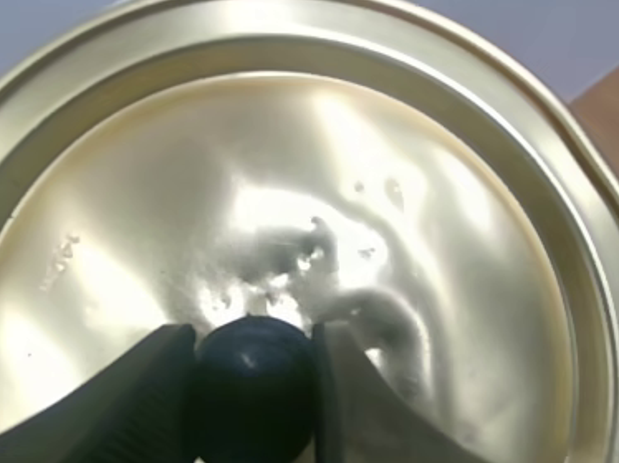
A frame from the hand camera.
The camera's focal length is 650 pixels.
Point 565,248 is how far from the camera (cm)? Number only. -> 14.0
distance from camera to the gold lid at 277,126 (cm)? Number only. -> 15.0
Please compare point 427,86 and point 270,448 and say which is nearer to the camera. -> point 270,448
